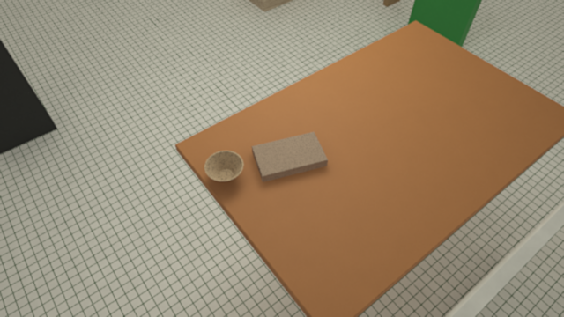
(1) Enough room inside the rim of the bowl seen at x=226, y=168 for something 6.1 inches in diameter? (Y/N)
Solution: N.
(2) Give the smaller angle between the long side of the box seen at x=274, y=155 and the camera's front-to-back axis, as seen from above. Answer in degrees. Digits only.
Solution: 72
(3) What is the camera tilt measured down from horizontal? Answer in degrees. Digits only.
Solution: 51
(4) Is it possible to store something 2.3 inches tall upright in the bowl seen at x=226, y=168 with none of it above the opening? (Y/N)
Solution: N.
